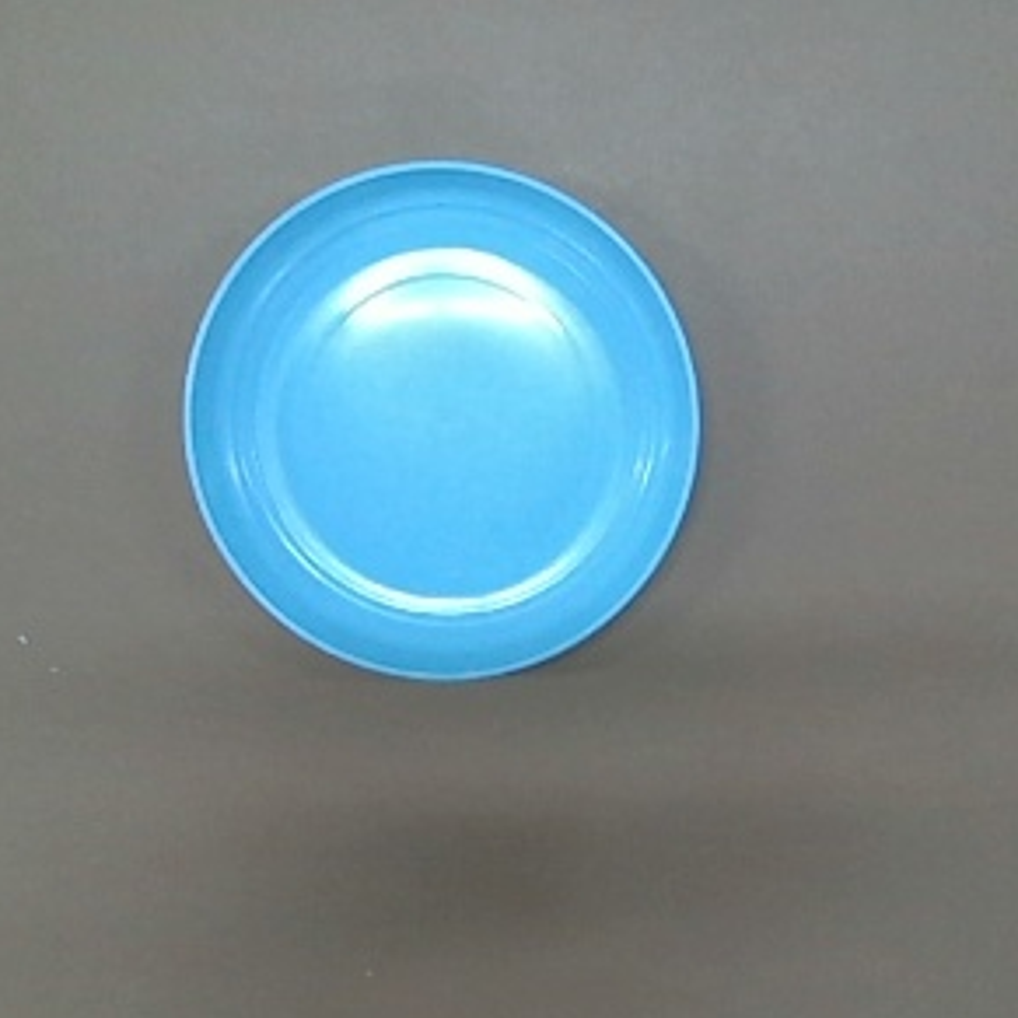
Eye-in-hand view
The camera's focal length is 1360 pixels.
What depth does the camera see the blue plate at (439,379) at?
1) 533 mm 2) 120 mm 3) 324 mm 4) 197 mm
1
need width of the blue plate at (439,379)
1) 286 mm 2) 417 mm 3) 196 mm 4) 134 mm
3
